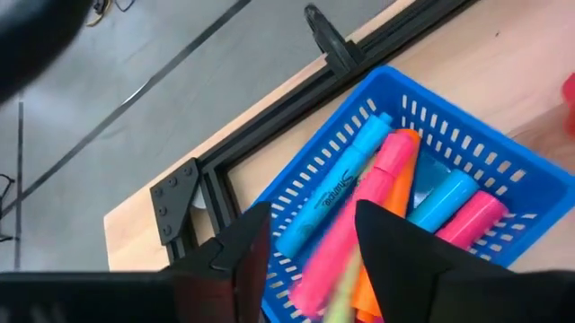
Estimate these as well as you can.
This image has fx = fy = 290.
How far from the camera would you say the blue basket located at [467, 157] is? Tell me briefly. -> That's 15.9 cm.
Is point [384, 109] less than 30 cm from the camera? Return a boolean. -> True
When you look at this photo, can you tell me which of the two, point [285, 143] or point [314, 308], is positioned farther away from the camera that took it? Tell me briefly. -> Point [285, 143] is deeper.
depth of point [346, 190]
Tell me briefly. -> It's roughly 19.4 cm from the lens.
